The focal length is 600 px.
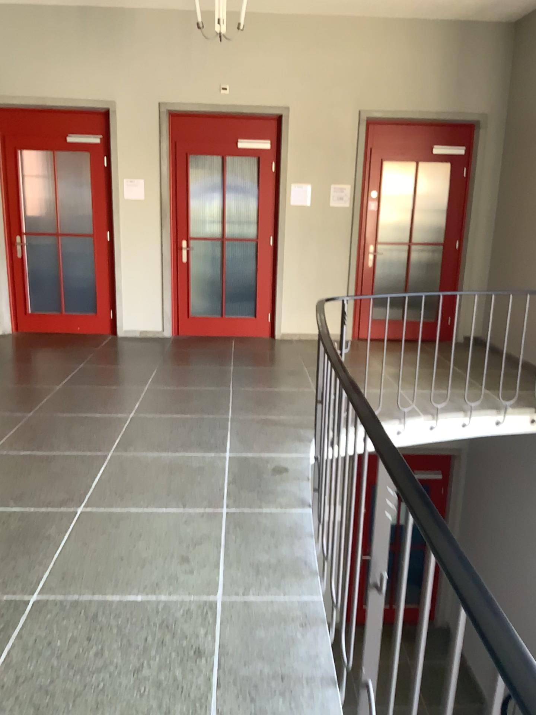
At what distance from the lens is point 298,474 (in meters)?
3.33

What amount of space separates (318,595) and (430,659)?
4.27 feet

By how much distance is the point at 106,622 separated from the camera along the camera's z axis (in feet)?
6.92

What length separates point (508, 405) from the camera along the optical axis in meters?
4.68

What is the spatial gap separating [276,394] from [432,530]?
143 inches

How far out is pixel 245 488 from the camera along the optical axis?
3156mm

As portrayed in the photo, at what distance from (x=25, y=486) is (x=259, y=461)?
1.28 m

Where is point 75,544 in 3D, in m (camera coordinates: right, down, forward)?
(-0.83, 0.81, 2.58)

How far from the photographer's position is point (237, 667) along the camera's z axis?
6.35ft

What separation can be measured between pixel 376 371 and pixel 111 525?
2.38m

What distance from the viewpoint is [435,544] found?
107 centimetres

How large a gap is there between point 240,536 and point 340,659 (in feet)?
2.94

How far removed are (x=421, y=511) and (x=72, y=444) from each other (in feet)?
9.48

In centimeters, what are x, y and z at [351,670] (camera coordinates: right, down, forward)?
(23, 87, 166)

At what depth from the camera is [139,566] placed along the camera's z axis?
2.44 metres

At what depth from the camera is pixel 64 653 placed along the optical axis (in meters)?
1.96

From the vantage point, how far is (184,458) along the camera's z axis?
3518 mm

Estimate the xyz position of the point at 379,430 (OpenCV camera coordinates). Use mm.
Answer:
(287, 194, 1556)
